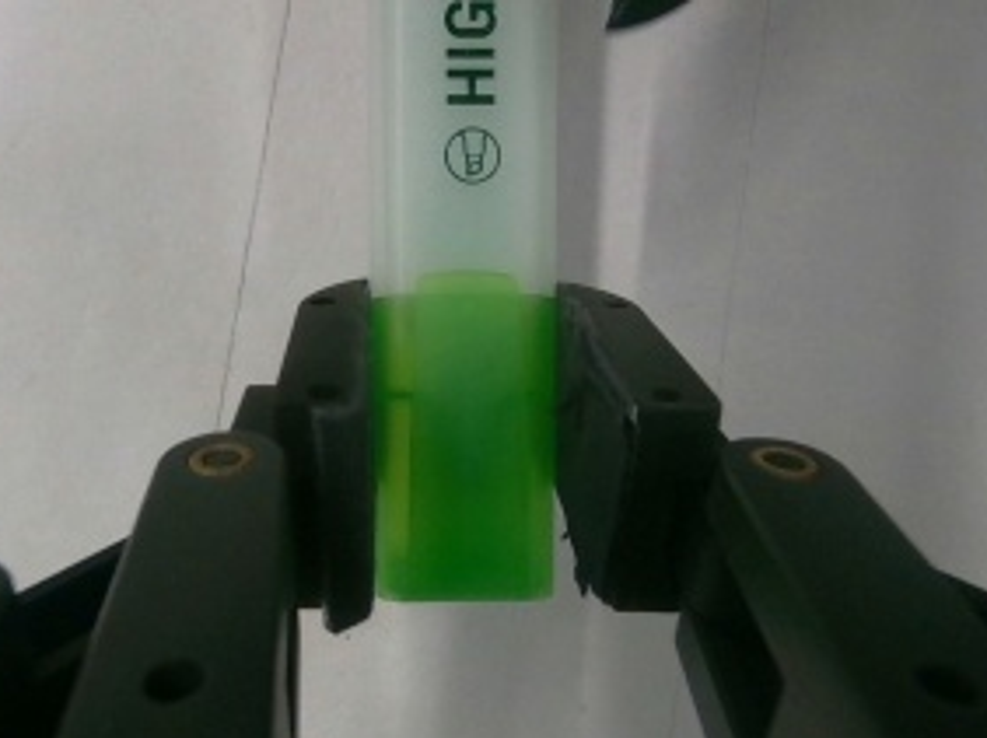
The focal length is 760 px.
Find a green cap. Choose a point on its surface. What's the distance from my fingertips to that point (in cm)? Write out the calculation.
Where the fingertips would meet: at (443, 387), depth ≈ 10.8 cm
Green cap: at (463, 435), depth ≈ 9.1 cm
Ahead = object depth − fingertip depth = 9.1 − 10.8 = -1.7 cm
Right of the fingertips ≈ 0.2 cm
Down from the fingertips ≈ 0.6 cm
Total distance = √(ahead² + right² + down²) = √((-1.7)² + 0.2² + 0.6²) = 1.8 cm
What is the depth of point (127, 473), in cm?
15.0
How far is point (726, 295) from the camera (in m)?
0.14
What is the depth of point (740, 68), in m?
0.14
